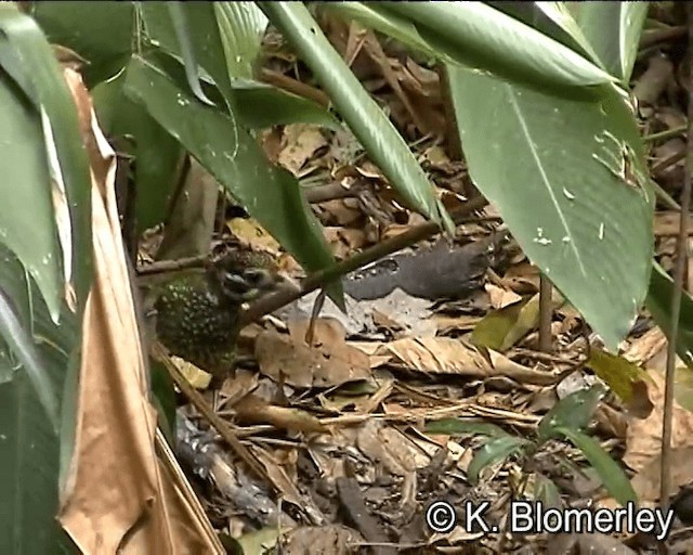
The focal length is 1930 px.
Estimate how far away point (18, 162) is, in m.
1.195
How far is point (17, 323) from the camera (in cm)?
132.4
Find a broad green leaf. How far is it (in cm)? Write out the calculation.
Position in the image: (565, 190)
Edge pixels: (453, 66), (639, 307)
Apparent size = √((639 - 453)² + (307 - 66)²) = 304 px
Real size ≈ 21.8 cm
Distance = focal length × real size / apparent size = 1930 × 21.8 / 304 = 138.4 cm
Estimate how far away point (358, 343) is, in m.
2.154
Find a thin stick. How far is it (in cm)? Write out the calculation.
Position in the image: (352, 263)
Edge pixels: (239, 318), (486, 201)
Apparent size = √((486 - 239)² + (318 - 201)²) = 273 px
Real size ≈ 23.9 cm
Distance = focal length × real size / apparent size = 1930 × 23.9 / 273 = 169.0 cm
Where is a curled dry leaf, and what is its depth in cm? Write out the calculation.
Position in the image: (120, 404)
Edge pixels: (75, 73), (136, 551)
Apparent size = √((136 - 75)² + (551 - 73)²) = 482 px
Real size ≈ 30.2 cm
Distance = focal length × real size / apparent size = 1930 × 30.2 / 482 = 120.9 cm
